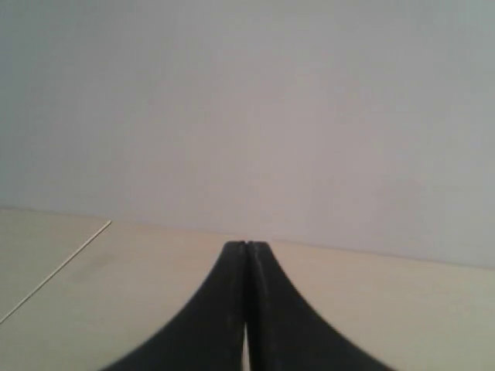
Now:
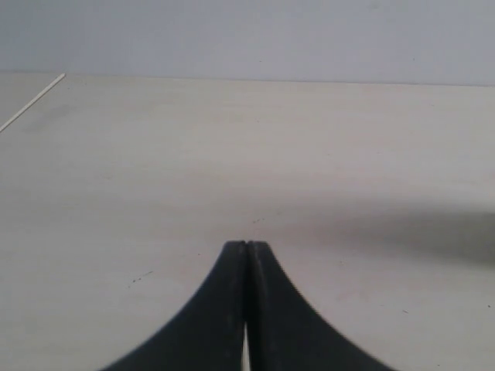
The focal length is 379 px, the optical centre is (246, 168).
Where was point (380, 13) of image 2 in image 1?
[382, 200]
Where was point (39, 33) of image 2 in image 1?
[96, 187]
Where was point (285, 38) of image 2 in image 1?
[300, 210]
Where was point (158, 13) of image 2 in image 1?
[196, 182]
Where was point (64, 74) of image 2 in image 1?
[109, 221]
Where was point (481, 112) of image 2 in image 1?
[477, 299]
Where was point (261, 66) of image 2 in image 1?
[279, 231]
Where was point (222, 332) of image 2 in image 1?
on the gripper
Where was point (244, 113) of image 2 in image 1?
hidden
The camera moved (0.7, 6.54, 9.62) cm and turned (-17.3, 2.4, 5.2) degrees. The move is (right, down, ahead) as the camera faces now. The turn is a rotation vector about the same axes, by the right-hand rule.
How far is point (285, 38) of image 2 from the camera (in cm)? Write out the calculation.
Match in image 1: (300, 210)
Lens distortion: small
With the camera's turn undone = (300, 210) rotated by (17.3, -2.4, -5.2) degrees = (283, 90)
Parallax in y = 90 - 38 = 52 px
Pixels from centre = 90 - 168 = -78 px
Depth = (focal length × move down - pixels from centre × move ahead) / parallax = (379 × 6.54 - (-78) × 9.62) / 52 = (2478.66 - (-750.36)) / 52 = 3229.02 / 52 = 62.1 cm
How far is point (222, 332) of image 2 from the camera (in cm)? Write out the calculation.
Match in image 1: it moves with the camera, so can't triangulate
Depth ≈ 6.9 cm
